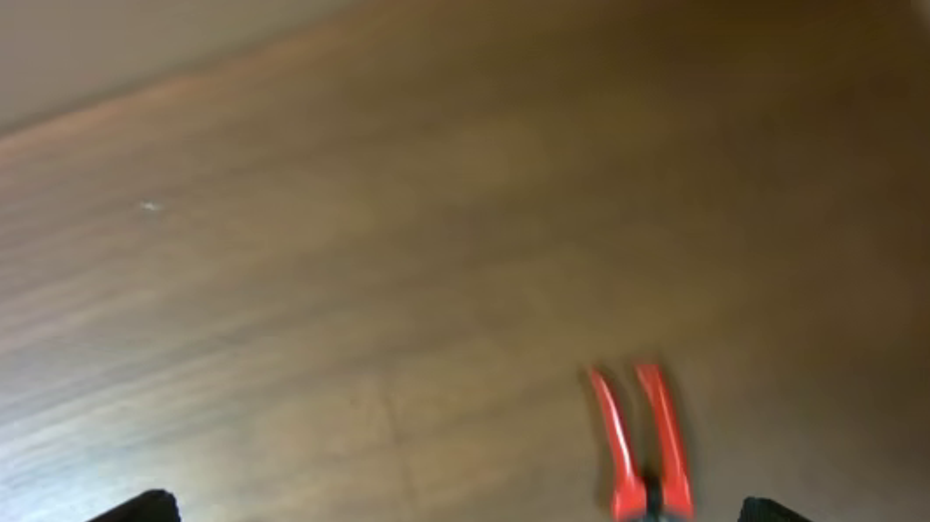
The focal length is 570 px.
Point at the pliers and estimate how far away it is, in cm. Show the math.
Position in the image: (650, 507)
Edge pixels: (612, 503), (689, 490)
Span in pixels = sqrt((689 - 612)^2 + (503 - 490)^2) = 78 px
True span ≈ 5.1 cm
Distance from the camera = focal length * true span / span in pixels = 570 * 5.1 / 78 = 37.3 cm
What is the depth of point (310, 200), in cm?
43.0
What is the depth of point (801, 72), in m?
0.443
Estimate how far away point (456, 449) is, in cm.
38.3
